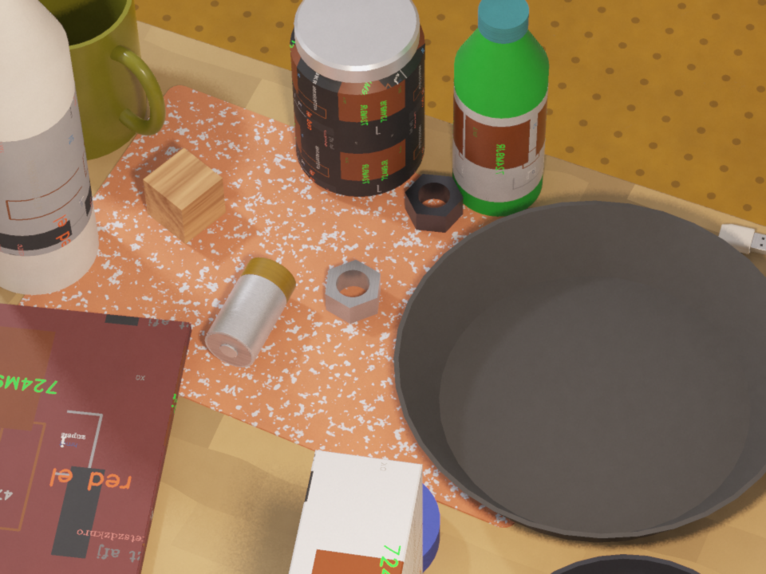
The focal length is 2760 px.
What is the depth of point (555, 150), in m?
2.99
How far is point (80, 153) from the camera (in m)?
1.65
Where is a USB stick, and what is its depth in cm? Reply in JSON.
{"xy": [744, 238], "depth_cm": 171.8}
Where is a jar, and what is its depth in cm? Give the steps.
Position in the image: (358, 93)
Opposite edges: (293, 98), (424, 98)
Apparent size = 424 − 293 = 131 px
Real size ≈ 8.1 cm
Distance = focal length × real size ÷ apparent size = 2760 × 8.1 ÷ 131 = 170.7 cm
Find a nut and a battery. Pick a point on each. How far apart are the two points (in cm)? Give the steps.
Nut: at (433, 191), depth ≈ 174.4 cm
Battery: at (250, 312), depth ≈ 166.0 cm
Offset in the image plane ≈ 13.4 cm
Depth offset = 174.4 − 166.0 = 8.4 cm
Straight-line distance = √(offset in the image plane² + depth offset²) = √(13.4² + 8.4²) = 15.8 cm
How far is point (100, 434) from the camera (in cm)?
163.7
